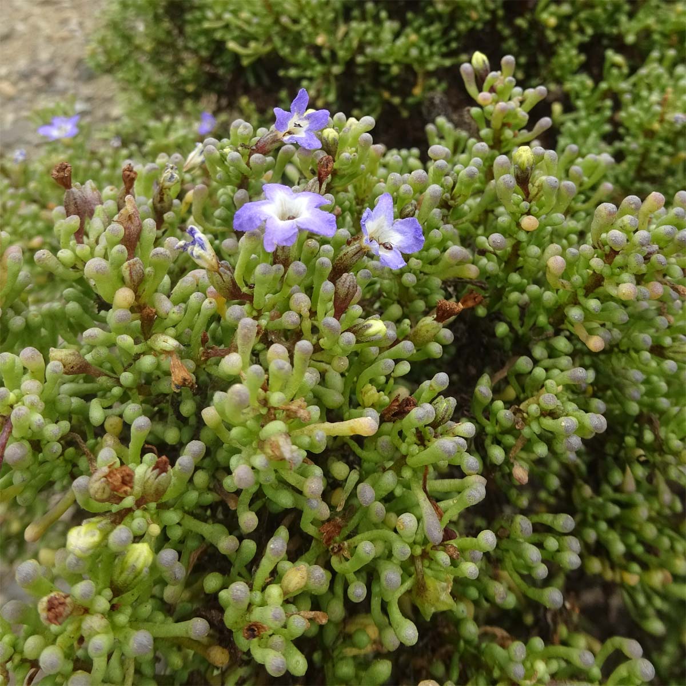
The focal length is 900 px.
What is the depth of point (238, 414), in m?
0.122
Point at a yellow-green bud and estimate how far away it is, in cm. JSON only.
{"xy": [132, 566], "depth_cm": 12.3}
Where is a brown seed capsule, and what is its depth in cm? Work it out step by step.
Pixel: (76, 196)
Edges: (62, 162), (83, 240)
Size in the image = √((83 - 62)² + (240 - 162)²) = 81 px
Real size ≈ 1.4 cm
Depth = focal length × real size / size in the image = 900 × 1.4 / 81 = 15.6 cm
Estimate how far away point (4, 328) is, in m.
0.151
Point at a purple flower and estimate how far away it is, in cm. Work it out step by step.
Pixel: (285, 216)
Edges: (233, 217), (333, 216)
Size in the image = √((333 - 233)² + (217 - 216)²) = 100 px
Real size ≈ 1.5 cm
Depth = focal length × real size / size in the image = 900 × 1.5 / 100 = 13.5 cm
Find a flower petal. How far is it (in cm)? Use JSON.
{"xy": [318, 223], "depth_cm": 13.5}
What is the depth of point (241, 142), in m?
0.152
